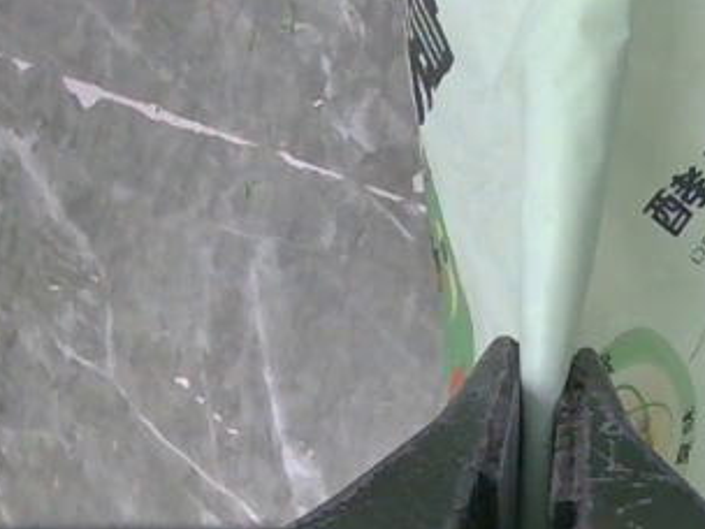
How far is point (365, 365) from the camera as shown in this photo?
1.323ft

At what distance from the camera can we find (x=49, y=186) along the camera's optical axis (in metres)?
0.477

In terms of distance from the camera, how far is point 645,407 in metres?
0.164

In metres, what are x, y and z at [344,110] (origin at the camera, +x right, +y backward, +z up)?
(-0.001, -0.418, 0.063)

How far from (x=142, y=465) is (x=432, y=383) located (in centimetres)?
13.0

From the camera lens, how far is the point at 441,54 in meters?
0.149

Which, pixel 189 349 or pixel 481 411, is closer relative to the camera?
pixel 481 411

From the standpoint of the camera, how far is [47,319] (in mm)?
470

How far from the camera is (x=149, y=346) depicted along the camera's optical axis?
0.447 meters

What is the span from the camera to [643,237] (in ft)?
0.511

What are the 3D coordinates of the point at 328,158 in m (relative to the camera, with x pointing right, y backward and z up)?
(-0.008, -0.419, 0.043)

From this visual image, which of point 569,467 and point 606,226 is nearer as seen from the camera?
point 569,467

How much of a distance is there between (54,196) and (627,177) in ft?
1.202

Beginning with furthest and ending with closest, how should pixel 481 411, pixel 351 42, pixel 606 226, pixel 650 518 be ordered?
1. pixel 351 42
2. pixel 606 226
3. pixel 481 411
4. pixel 650 518

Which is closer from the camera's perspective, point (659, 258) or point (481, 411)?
point (481, 411)

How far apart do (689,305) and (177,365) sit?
30.3 cm

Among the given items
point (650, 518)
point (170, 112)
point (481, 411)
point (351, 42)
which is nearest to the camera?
point (650, 518)

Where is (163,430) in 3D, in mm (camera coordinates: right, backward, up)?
(-73, -440, -68)

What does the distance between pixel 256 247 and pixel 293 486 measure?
0.097m

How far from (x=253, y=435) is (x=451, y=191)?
28.6 centimetres

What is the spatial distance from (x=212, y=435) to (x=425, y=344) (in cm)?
9.8

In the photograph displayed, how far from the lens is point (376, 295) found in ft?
1.325

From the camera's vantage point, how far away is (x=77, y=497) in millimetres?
454
